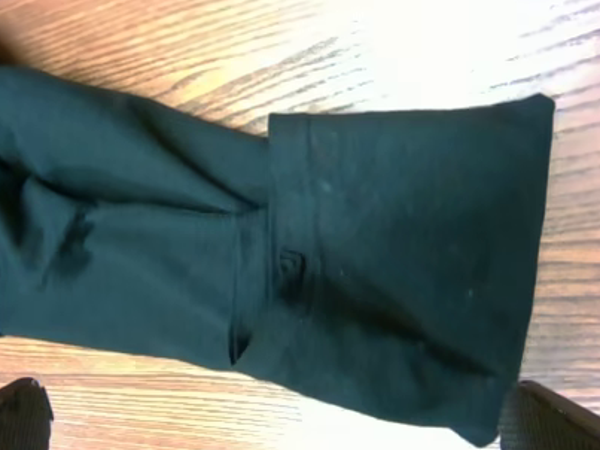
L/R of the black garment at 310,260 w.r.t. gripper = right
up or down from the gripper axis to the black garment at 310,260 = down
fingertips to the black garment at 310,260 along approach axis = 0.171 meters
